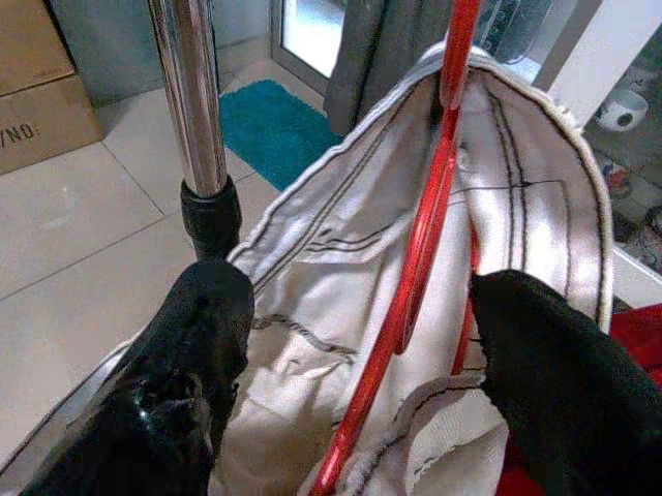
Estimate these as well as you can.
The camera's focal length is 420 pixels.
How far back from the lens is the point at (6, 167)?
The depth is 101.4 cm.
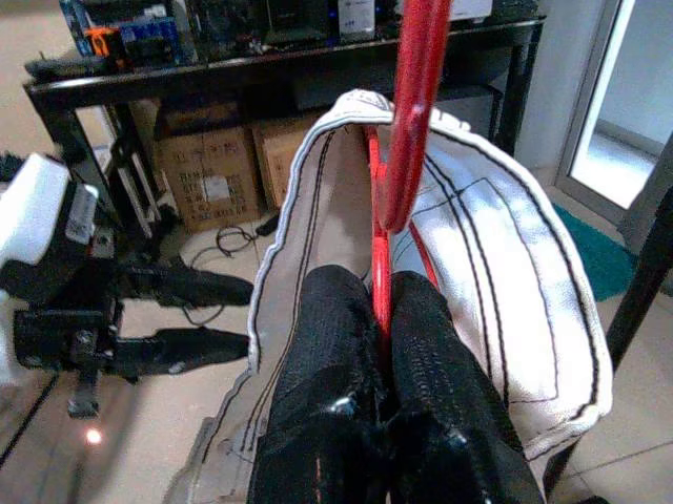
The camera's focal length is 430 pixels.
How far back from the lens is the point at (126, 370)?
The depth is 21.5 cm.
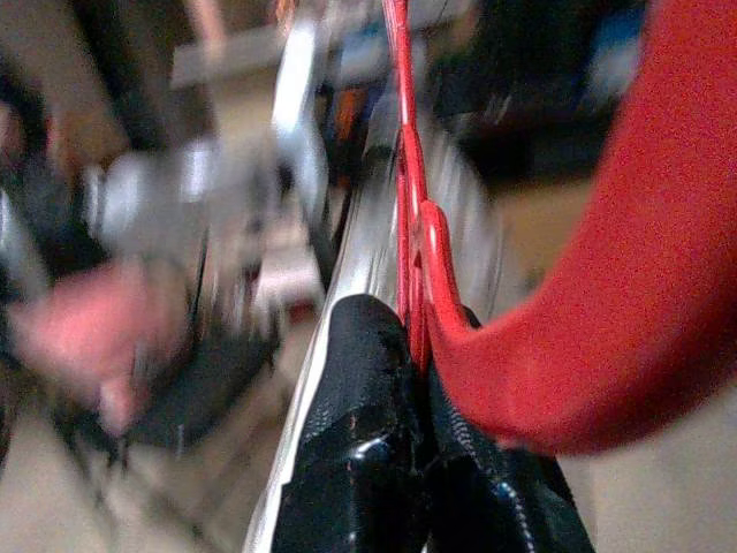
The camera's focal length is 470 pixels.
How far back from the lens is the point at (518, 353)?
The depth is 6.7 cm.
